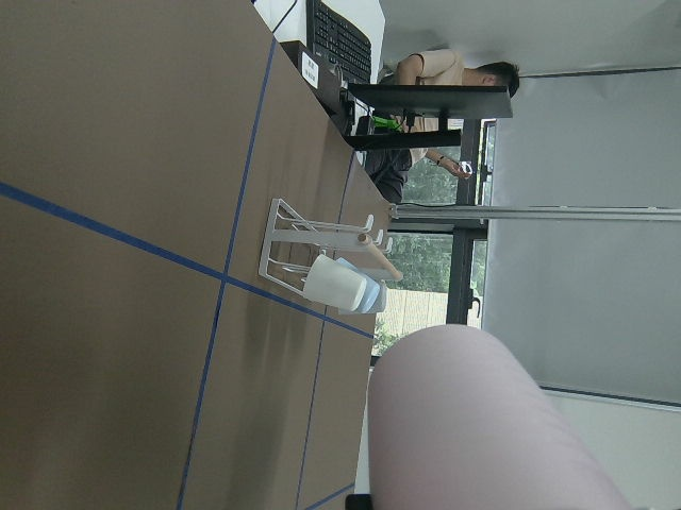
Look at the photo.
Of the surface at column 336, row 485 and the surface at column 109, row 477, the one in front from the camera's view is the surface at column 109, row 477.
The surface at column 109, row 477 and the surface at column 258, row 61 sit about 23.1 in from each other.
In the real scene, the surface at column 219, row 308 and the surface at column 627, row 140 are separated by 102.5 in, point to point.
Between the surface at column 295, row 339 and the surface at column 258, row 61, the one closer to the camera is the surface at column 258, row 61.
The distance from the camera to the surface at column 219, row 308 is 27.1 in.
